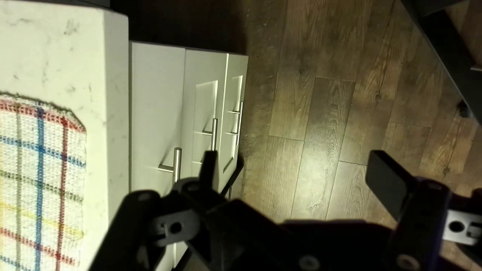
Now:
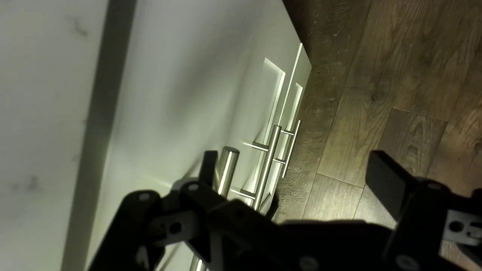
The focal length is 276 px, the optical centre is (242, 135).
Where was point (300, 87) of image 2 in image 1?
[240, 76]
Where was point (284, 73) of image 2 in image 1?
[217, 81]
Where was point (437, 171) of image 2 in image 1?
[352, 120]
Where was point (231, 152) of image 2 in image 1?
[184, 145]
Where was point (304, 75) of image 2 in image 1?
[241, 68]
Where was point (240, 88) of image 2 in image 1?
[182, 110]
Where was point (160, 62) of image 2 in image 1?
[142, 126]
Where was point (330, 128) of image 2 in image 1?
[273, 99]
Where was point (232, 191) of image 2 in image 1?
[194, 163]
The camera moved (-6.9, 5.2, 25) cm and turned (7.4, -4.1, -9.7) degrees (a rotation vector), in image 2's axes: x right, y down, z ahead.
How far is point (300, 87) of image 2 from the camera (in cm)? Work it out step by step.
In image 1: (240, 76)
Lens distortion: small
With the camera's turn undone = (240, 76) rotated by (-7.4, 4.1, 9.7) degrees = (266, 114)
Shift in x = 266 - 300 = -34 px
Pixels from centre = 266 - 242 = 24 px
Depth = (focal length * move right - pixels from centre * move ahead) / shift = (276 * (-6.9) - 24 * 25) / (-34) = (-1904.4 - 600) / (-34) = -2504.4 / (-34) = 73.7 cm
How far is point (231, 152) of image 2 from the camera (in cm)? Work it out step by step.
In image 1: (184, 145)
Lens distortion: small
With the camera's turn undone = (184, 145) rotated by (-7.4, 4.1, 9.7) degrees = (200, 172)
Shift in x = 200 - 231 = -31 px
Pixels from centre = 200 - 242 = -42 px
Depth = (focal length * move right - pixels from centre * move ahead) / shift = (276 * (-6.9) - (-42) * 25) / (-31) = (-1904.4 - (-1050)) / (-31) = -854.4 / (-31) = 27.6 cm
